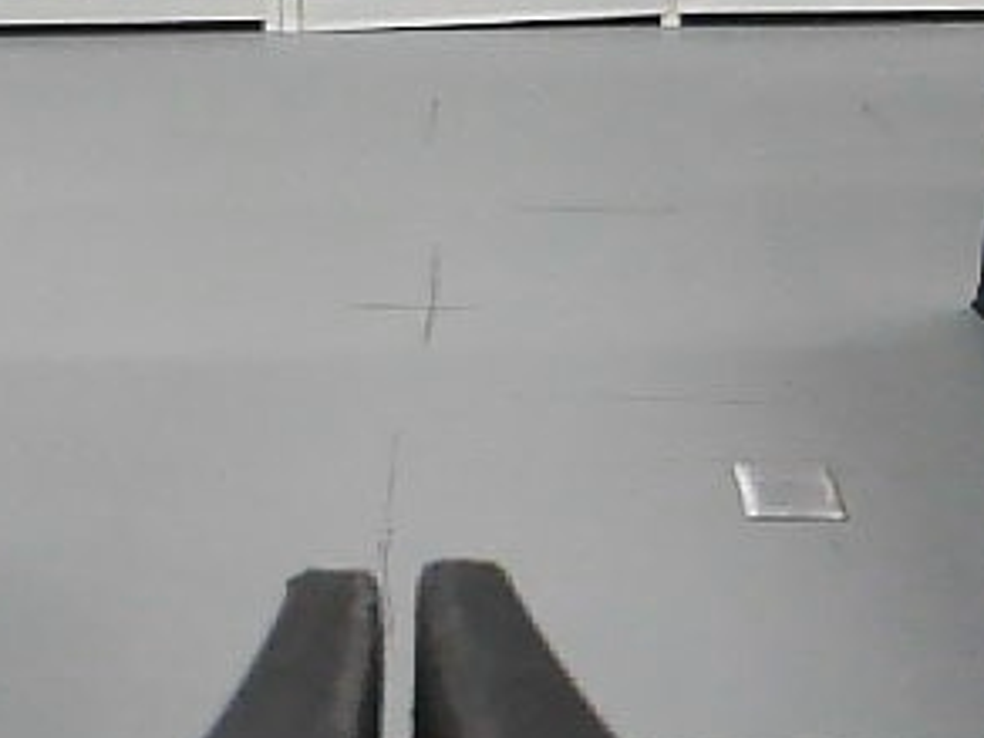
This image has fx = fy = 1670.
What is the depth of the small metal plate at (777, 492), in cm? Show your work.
Physical span ~ 11.3 cm
Edges: (739, 492), (837, 492)
Span in pixels = 837 - 739 = 98 px
Distance = focal length * physical span / span in pixels = 1670 * 11.3 / 98 = 192.6 cm
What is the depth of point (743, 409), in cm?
215.9
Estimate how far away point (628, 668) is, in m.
1.666
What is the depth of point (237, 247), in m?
2.712
